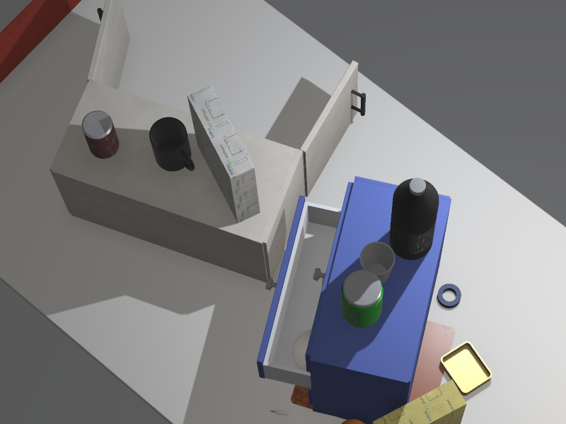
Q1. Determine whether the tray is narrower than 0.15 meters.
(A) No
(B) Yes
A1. (B)

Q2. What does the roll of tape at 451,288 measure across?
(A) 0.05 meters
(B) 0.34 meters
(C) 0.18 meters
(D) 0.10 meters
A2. (A)

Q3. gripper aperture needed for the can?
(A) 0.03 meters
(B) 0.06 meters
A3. (B)

